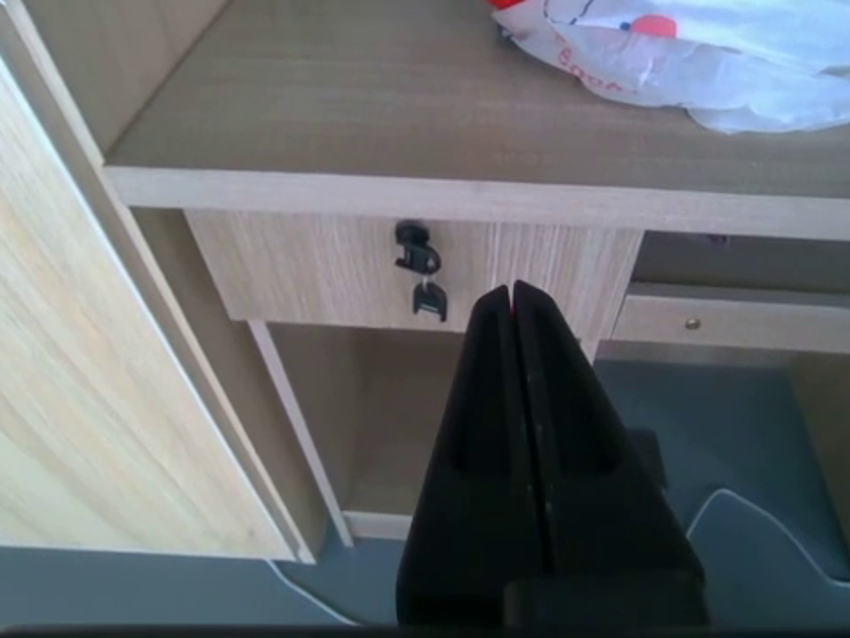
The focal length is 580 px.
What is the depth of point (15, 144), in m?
0.31
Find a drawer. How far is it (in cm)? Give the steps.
Position in the image: (301, 266)
Endpoints: (207, 264), (626, 284)
Size in the image = √((626 − 207)² + (284 − 264)²) = 419 px
Real size ≈ 29.0 cm
Depth = focal length × real size ÷ size in the image = 580 × 29.0 ÷ 419 = 40.1 cm
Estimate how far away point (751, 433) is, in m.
1.06
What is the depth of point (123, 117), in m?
0.35
